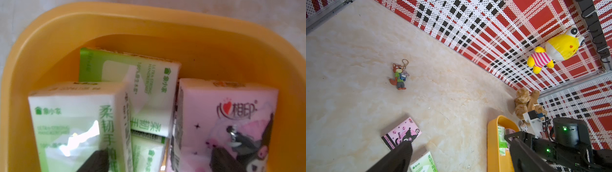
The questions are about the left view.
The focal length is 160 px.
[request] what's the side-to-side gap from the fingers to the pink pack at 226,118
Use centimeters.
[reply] right by 3.5 centimeters
